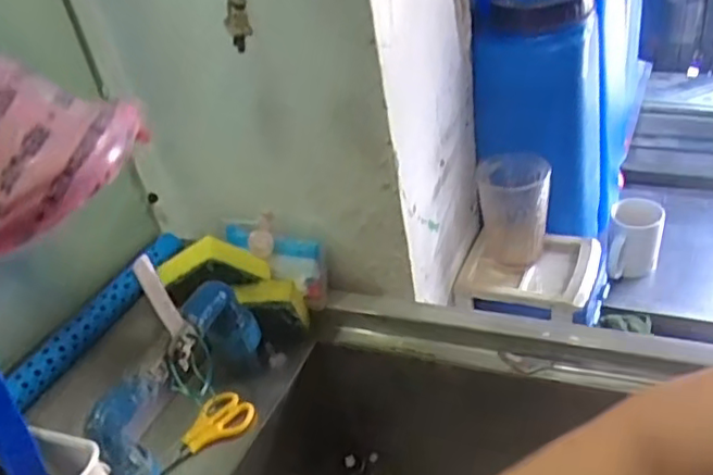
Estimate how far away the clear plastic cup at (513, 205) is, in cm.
85.5
